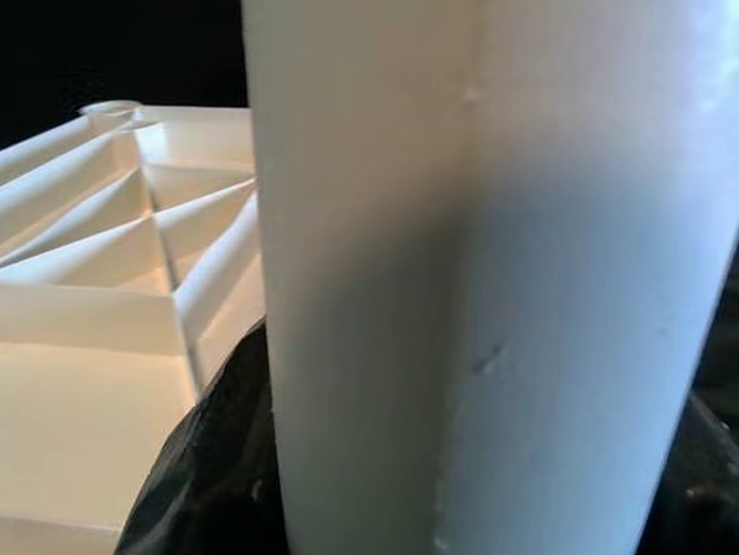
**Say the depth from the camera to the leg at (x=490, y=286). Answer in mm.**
50

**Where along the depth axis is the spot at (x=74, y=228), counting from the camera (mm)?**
332

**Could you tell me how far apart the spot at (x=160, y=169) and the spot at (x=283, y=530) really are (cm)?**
39.2

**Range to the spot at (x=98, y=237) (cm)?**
29.7

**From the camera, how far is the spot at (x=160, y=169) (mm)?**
412

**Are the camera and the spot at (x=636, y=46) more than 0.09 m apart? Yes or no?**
no

